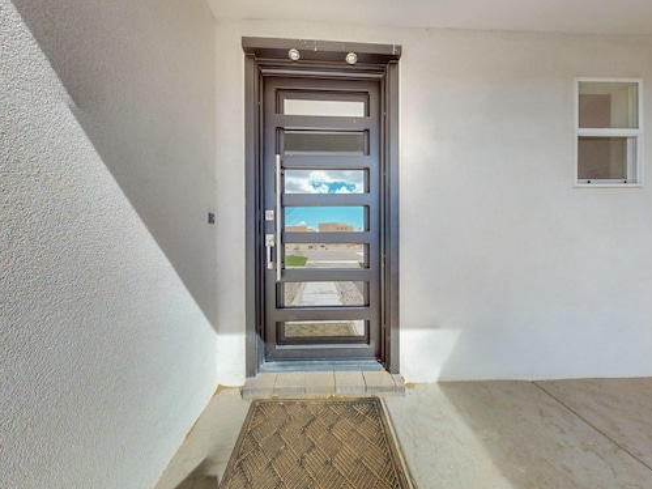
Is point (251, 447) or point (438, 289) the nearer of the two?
point (251, 447)

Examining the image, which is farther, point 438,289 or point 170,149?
point 438,289

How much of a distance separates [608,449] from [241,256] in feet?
8.03

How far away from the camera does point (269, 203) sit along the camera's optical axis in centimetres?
211

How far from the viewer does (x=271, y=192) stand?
6.91 ft

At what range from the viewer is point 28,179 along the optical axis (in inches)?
28.1

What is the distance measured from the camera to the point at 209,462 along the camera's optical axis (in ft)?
4.67

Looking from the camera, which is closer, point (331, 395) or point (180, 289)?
point (180, 289)

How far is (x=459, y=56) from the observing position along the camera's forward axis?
6.61ft

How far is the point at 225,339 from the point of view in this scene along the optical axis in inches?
80.8

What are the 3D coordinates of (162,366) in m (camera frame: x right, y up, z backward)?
(-0.80, -0.59, -1.35)

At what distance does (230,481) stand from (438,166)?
7.48 feet

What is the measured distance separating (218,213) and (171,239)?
0.64 metres

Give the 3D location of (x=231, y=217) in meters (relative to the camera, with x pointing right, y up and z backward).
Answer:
(-0.70, 0.21, -2.02)

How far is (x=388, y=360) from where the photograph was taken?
2.11 metres

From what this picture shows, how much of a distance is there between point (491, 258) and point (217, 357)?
2212mm

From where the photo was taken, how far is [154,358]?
50.5 inches

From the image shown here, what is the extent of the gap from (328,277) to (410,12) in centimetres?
200

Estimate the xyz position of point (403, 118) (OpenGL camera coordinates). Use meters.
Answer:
(0.58, 0.96, -2.02)

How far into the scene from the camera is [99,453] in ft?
3.20

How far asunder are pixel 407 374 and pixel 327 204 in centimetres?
144
